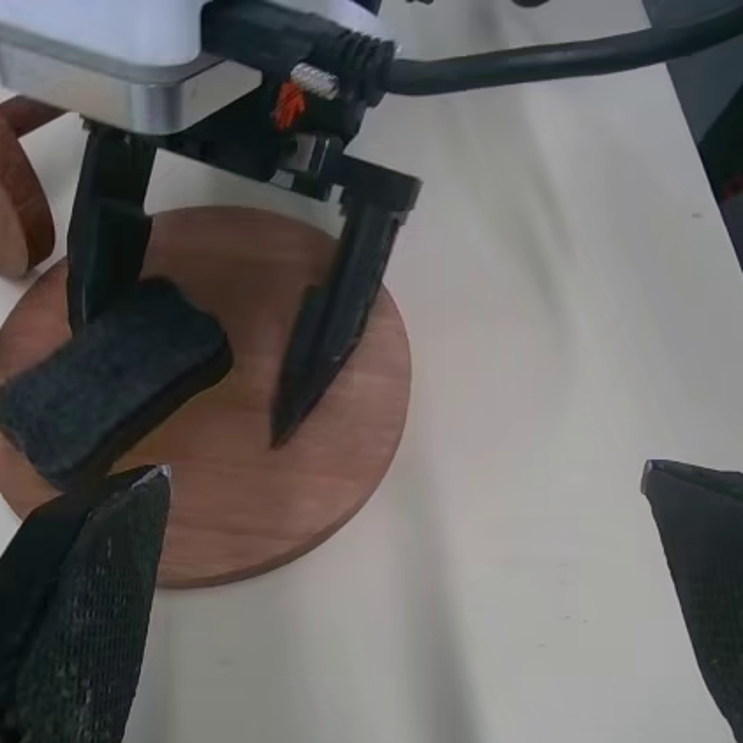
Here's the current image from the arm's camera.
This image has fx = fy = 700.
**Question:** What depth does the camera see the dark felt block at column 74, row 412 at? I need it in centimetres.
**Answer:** Its depth is about 19.7 cm.

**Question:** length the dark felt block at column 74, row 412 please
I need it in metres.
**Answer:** That's around 0.065 m.

